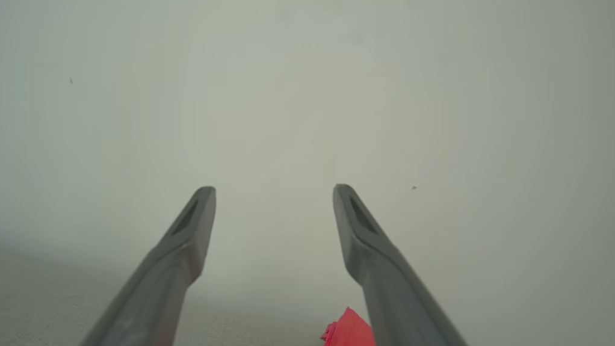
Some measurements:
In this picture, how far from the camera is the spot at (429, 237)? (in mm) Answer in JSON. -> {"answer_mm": 511}
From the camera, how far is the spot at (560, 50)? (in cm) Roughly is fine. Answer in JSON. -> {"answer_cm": 44}
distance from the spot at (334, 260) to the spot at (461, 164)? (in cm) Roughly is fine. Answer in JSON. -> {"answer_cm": 26}
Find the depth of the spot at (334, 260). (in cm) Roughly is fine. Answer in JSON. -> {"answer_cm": 52}
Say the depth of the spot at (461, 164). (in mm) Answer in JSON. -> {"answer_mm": 482}
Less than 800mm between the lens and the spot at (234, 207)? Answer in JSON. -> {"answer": true}
